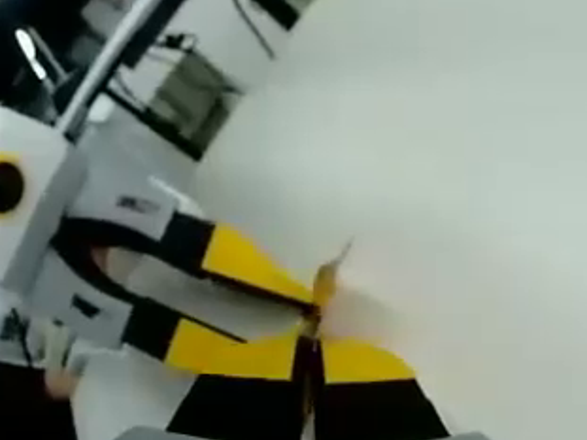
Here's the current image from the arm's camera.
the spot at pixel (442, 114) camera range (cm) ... 16
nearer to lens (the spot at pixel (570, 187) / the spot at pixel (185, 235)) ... spot at pixel (570, 187)
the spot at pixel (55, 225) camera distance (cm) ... 17
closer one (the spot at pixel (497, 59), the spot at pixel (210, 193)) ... spot at pixel (497, 59)
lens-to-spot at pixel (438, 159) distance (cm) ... 15
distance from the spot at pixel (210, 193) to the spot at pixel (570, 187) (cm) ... 25
